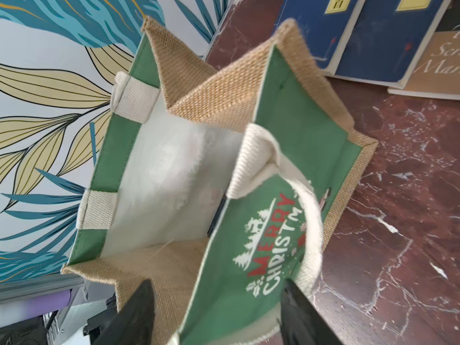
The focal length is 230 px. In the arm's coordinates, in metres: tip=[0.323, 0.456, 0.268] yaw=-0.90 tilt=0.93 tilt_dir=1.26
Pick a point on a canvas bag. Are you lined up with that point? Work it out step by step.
Canvas bag: at (271, 114)
Spot straight below the gripper: (311, 256)
Gap right in the picture ≈ 0.014 m, after correcting for the viewing angle (in raw pixels, the point is left of the landing spot)
Gap up in the picture ≈ 0.085 m
Picture right, in the arm's axes = (cos(yaw), sin(yaw)) = (cos(-0.90), sin(-0.90)) = (0.622, -0.783)
Picture up, in the arm's axes = (-sin(yaw), cos(yaw)) = (0.783, 0.622)
Move = gap right × picture right + gap up × picture up = 0.014 × (0.622, -0.783) + 0.085 × (0.783, 0.622) = (0.075, 0.042) m
Goal = tip + move = (0.323, 0.456) + (0.075, 0.042) = (0.398, 0.498) m
Distance to move = √(0.075² + 0.042²) = 0.086 m
Lined up (within 0.02 m)? 0.086 ≥ 0.02, so no
